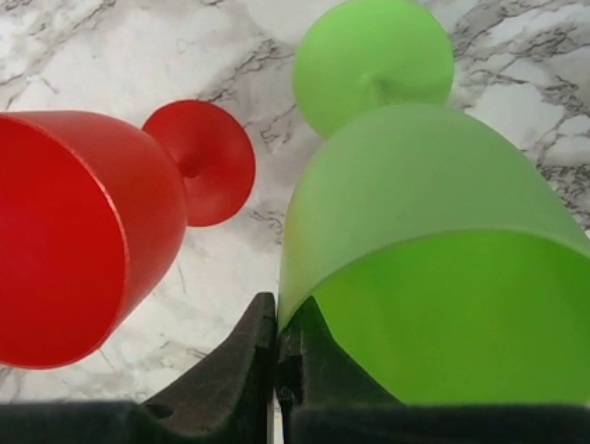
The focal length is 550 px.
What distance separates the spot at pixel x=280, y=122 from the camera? From the viewpoint of this photo, the spot at pixel x=280, y=122 is 0.315 m away.
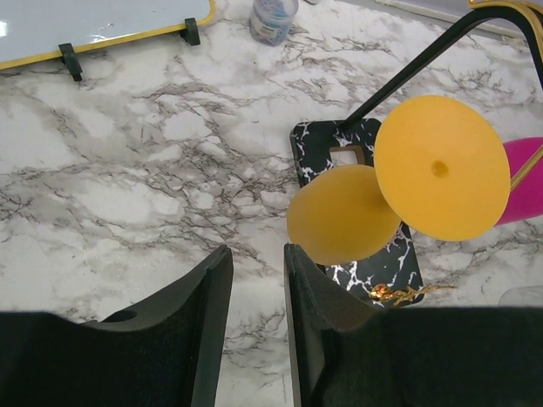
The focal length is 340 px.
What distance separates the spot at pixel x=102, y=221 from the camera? From the viewpoint of this photo, the spot at pixel x=102, y=221 is 0.382 m away.
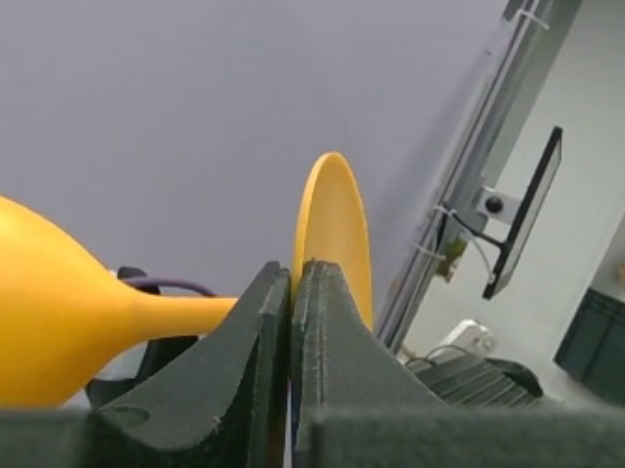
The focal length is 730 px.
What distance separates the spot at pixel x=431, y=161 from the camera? From the viewpoint of this photo, the spot at pixel x=431, y=161 is 0.951 m away.
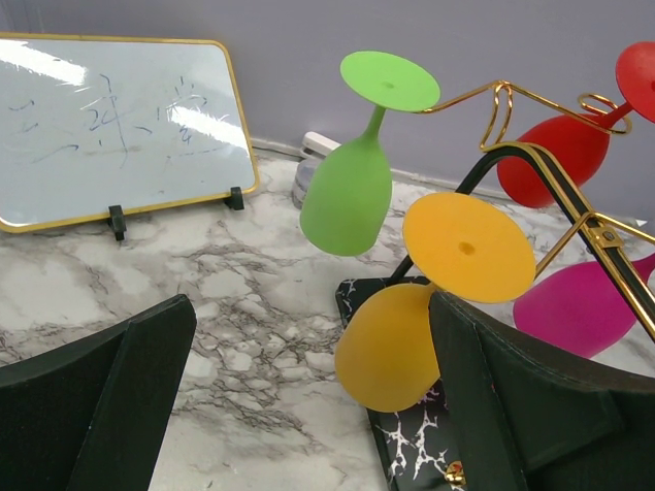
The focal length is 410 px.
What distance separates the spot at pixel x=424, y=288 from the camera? From the viewpoint of this photo, the spot at pixel x=424, y=288 is 0.267 m away.
